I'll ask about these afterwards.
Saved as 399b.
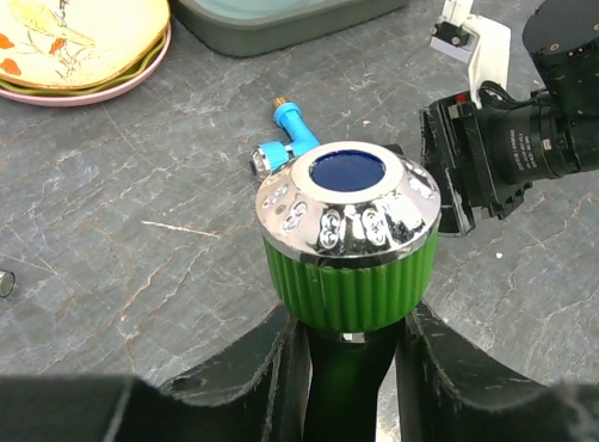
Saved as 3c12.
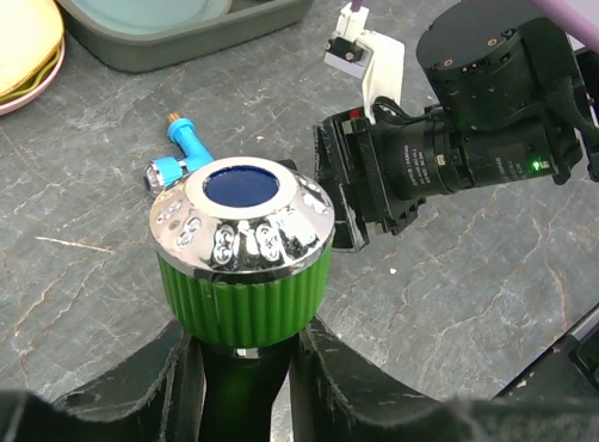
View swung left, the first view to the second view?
No
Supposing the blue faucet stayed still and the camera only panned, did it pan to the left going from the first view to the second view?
No
